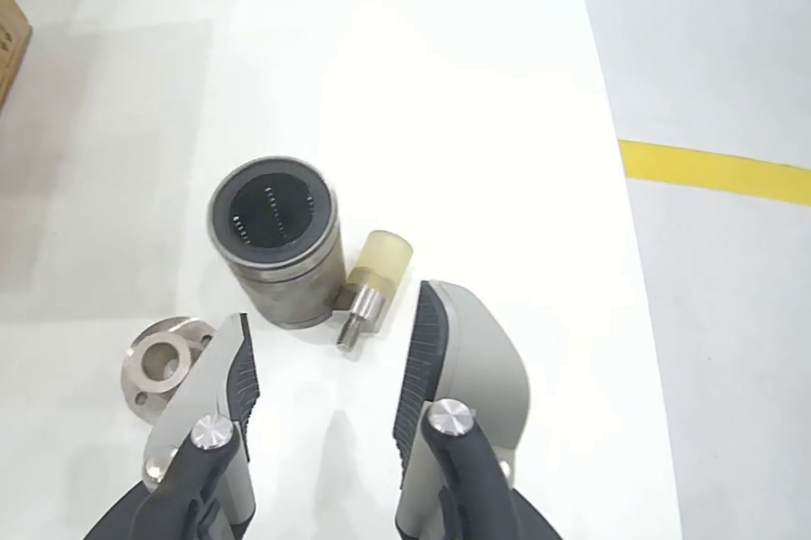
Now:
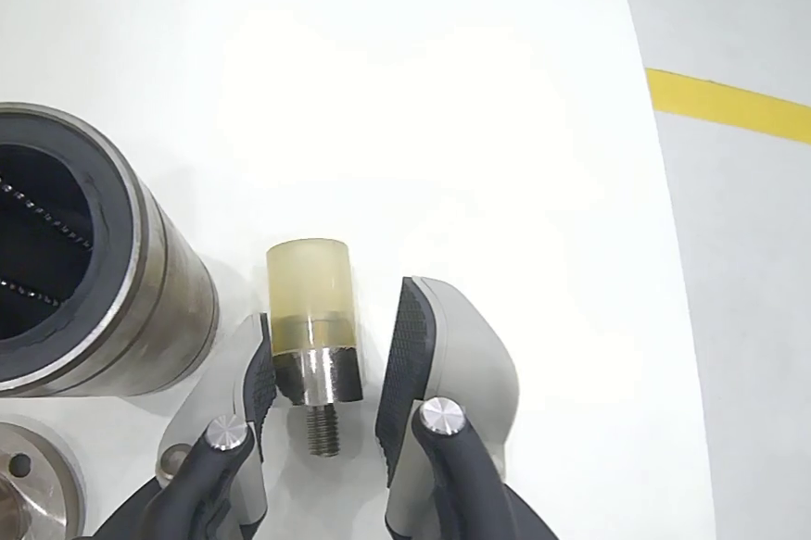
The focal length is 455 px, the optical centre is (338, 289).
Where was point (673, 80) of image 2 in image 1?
[744, 168]
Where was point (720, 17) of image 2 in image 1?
[792, 109]
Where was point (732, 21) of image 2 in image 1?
[805, 113]
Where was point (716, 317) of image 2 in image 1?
[805, 401]
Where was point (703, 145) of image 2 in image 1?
[781, 229]
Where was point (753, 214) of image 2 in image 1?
out of view
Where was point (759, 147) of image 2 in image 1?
out of view
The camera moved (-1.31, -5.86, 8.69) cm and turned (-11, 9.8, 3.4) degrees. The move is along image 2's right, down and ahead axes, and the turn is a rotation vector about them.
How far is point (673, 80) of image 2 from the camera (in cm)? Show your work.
Same point in image 1: (744, 168)
Lens distortion: too large to triangulate
Estimated depth ≈ 91.0 cm
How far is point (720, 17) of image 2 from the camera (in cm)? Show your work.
Same point in image 1: (792, 109)
Lens distortion: too large to triangulate
Estimated depth ≈ 96.3 cm
